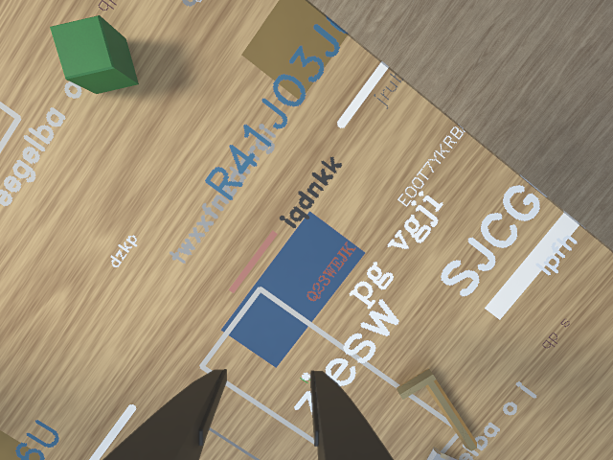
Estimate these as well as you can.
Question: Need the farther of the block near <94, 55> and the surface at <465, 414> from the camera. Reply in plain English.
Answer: Comparing how far the block near <94, 55> and the surface at <465, 414> are from the camera, the farther is the surface at <465, 414>.

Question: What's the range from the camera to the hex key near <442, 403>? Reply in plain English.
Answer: The image puts the hex key near <442, 403> at a depth of 20.5 cm.

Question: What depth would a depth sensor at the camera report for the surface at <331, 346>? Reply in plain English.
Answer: The distance from the camera to the surface at <331, 346> is 20.7 cm.

